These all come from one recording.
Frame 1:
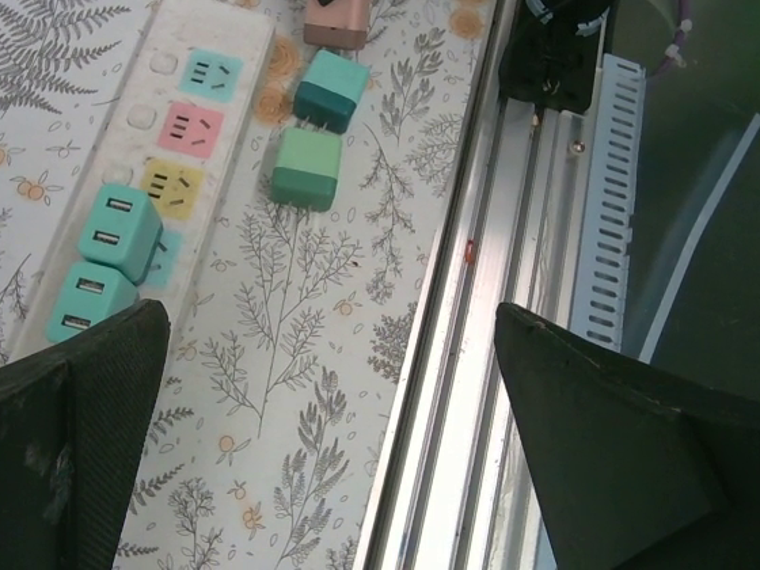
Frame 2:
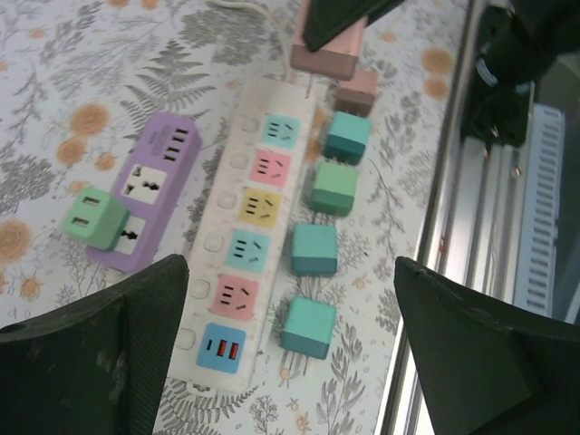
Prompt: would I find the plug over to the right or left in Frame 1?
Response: left

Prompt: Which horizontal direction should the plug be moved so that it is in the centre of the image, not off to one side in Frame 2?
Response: right

